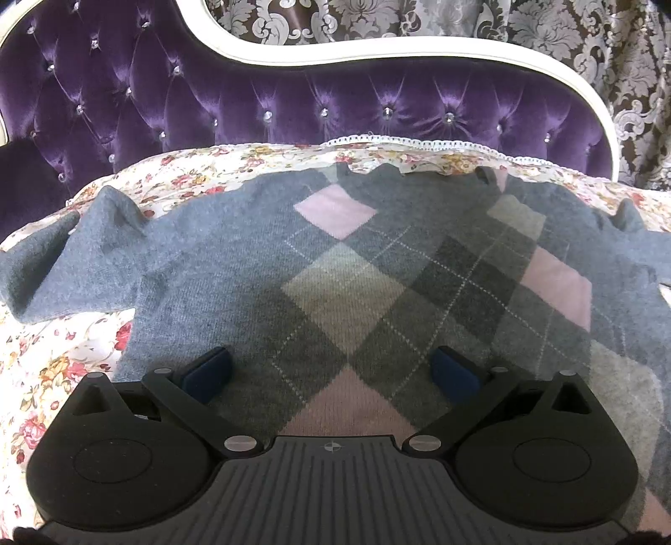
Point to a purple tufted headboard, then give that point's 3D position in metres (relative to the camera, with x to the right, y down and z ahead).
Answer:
(251, 100), at (-0.125, -0.281, 0.420)

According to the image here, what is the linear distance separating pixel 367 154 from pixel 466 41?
11.04 inches

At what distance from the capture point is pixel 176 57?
14.50 inches

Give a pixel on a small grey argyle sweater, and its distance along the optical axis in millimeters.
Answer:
(356, 268), 180 millimeters

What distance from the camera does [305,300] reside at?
161 millimetres

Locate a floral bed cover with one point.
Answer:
(54,365)

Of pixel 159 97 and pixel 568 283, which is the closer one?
pixel 568 283

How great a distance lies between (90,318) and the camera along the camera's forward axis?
0.512 feet

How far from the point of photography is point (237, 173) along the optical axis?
1.093ft

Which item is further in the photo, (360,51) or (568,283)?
(360,51)

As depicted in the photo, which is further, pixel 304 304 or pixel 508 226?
pixel 508 226

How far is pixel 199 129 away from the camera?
0.433m

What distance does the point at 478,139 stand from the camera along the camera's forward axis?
400mm

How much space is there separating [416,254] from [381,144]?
264 mm

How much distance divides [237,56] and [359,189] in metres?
0.362

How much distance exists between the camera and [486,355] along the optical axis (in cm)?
12.8

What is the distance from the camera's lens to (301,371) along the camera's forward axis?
0.417ft

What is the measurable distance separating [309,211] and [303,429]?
16.9cm

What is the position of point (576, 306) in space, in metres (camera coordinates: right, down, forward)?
(0.150, 0.016, 0.147)

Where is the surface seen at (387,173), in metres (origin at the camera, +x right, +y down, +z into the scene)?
(0.055, -0.105, 0.292)
